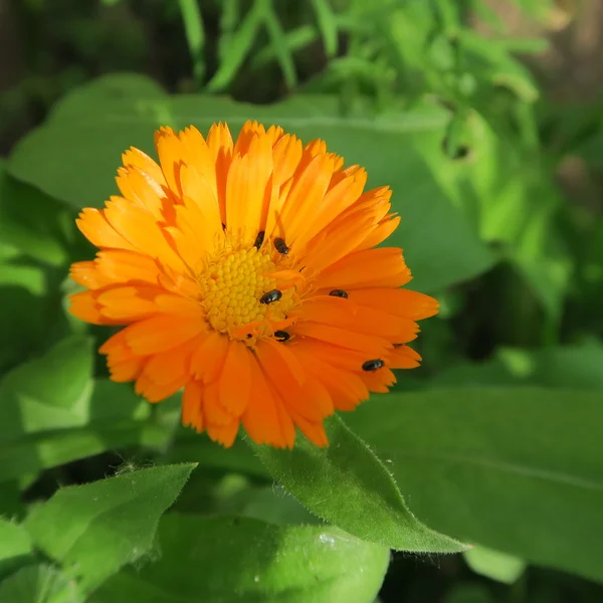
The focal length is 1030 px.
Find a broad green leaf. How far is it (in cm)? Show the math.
Location: (302, 117)
Edge pixels: (32, 133), (462, 209)
Span in pixels = sqrt((462 - 32)**2 + (209 - 133)**2) = 437 px
Real span ~ 8.3 cm
Depth = focal length * real span / span in pixels = 1030 * 8.3 / 437 = 19.6 cm
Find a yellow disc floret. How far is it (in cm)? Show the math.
Location: (244, 293)
Edge pixels: (216, 256), (272, 333)
Span in pixels = sqrt((272 - 216)**2 + (333 - 256)**2) = 95 px
Real span ~ 1.5 cm
Depth = focal length * real span / span in pixels = 1030 * 1.5 / 95 = 16.3 cm
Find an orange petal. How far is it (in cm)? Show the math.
Location: (249, 189)
Edge pixels: (243, 243), (258, 137)
Span in pixels = sqrt((258 - 243)**2 + (243 - 137)**2) = 107 px
Real span ~ 1.6 cm
Depth = focal length * real span / span in pixels = 1030 * 1.6 / 107 = 15.4 cm
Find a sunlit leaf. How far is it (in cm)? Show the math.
Location: (352, 491)
Edge pixels: (251, 443), (460, 550)
Span in pixels = sqrt((460 - 251)**2 + (550 - 443)**2) = 235 px
Real span ~ 3.2 cm
Depth = focal length * real span / span in pixels = 1030 * 3.2 / 235 = 14.0 cm
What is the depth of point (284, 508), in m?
0.168
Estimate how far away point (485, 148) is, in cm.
21.8
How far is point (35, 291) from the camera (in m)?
0.196
